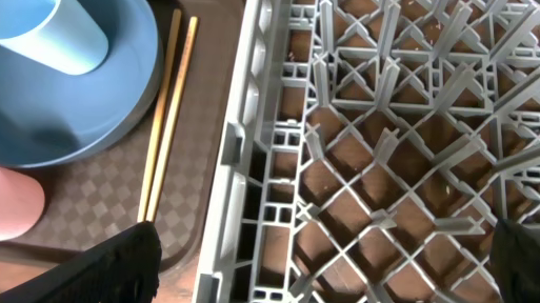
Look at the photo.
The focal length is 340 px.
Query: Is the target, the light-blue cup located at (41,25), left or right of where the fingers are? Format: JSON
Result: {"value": "left"}
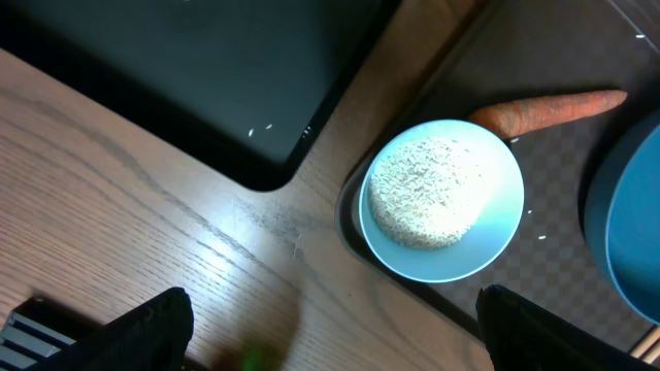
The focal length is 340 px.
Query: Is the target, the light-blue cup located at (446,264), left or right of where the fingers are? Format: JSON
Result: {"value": "right"}
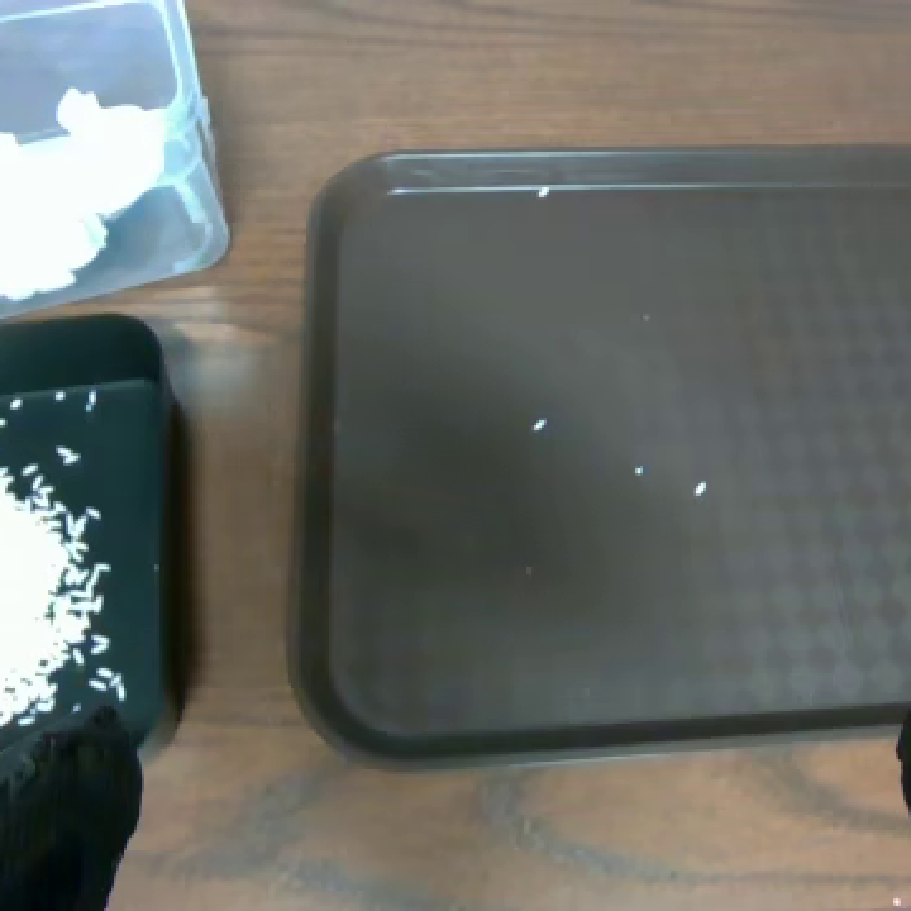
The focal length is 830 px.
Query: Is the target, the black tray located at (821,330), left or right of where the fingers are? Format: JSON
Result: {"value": "right"}
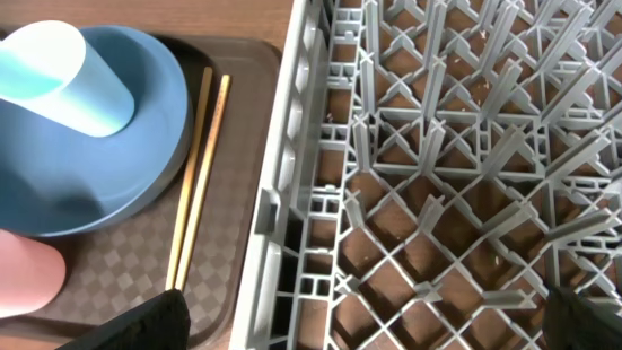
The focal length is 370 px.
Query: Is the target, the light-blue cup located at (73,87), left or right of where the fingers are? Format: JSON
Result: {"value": "left"}
